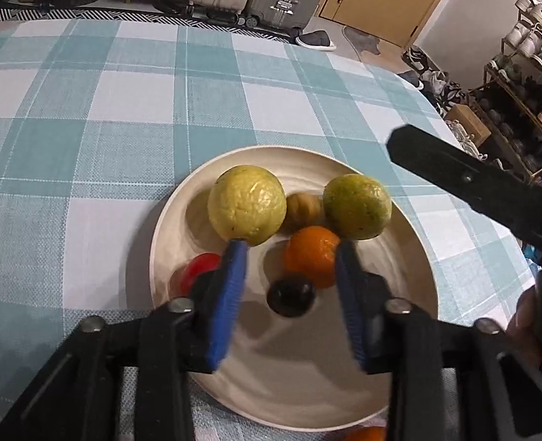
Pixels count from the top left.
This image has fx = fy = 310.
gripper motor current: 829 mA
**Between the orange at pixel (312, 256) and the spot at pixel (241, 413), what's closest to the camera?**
the spot at pixel (241, 413)

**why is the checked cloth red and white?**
It's teal and white, not red.

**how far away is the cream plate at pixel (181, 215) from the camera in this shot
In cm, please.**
22.8 centimetres

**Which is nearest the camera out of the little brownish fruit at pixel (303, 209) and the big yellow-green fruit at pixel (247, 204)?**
the big yellow-green fruit

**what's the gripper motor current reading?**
The gripper motor current is 829 mA.

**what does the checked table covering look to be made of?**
It looks like woven fabric.

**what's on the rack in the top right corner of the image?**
The rack holds shoes.

